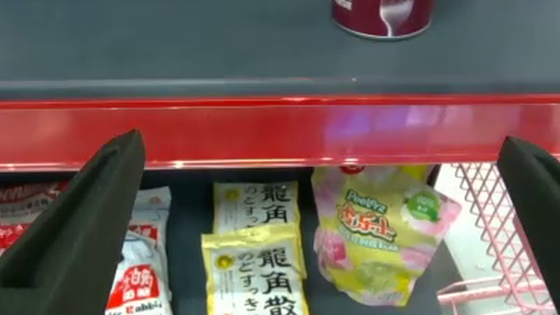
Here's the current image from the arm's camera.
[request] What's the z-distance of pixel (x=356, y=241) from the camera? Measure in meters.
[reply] About 0.526 meters.
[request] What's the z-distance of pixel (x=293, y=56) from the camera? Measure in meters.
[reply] About 0.261 meters.
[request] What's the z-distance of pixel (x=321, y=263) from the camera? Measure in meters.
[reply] About 0.602 meters.
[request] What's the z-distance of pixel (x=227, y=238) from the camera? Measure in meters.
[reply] About 0.624 meters.
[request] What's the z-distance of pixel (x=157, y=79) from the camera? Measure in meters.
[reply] About 0.244 meters.
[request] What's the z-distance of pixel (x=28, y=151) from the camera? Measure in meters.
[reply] About 0.246 meters.
